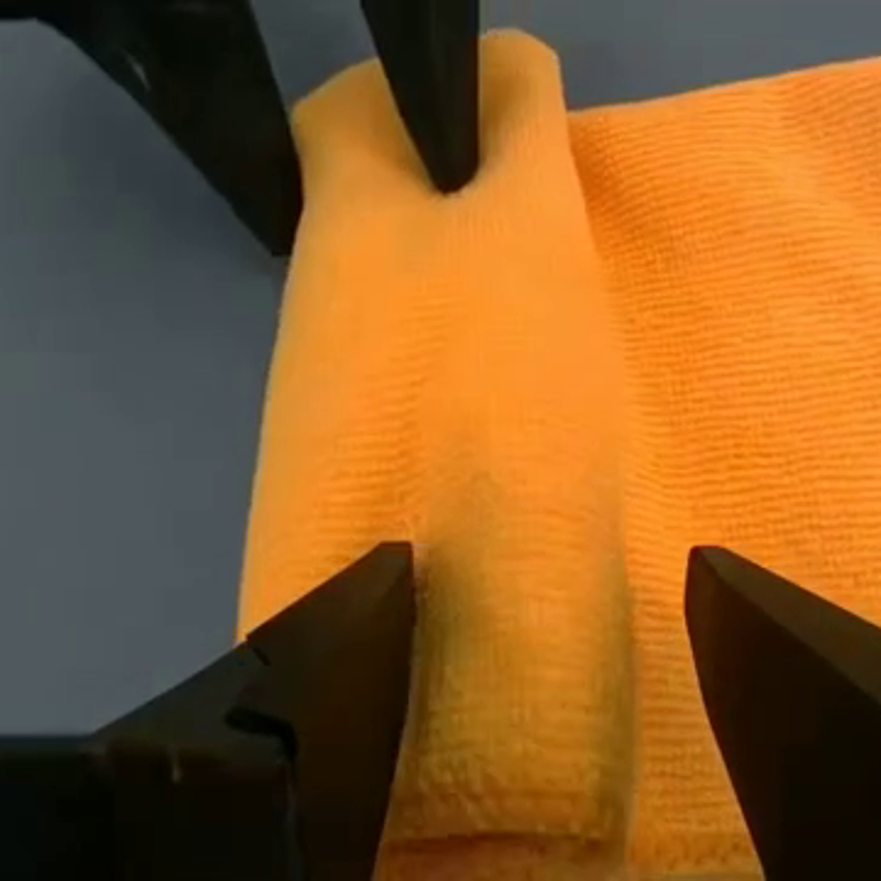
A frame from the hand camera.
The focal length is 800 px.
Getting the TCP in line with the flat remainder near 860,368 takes 2.4 inches right and 0.7 inches up.
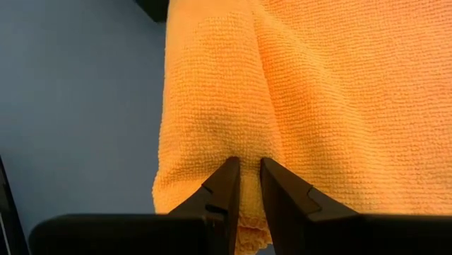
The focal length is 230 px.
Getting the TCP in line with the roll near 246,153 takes 0.1 inches left and 0.3 inches up.
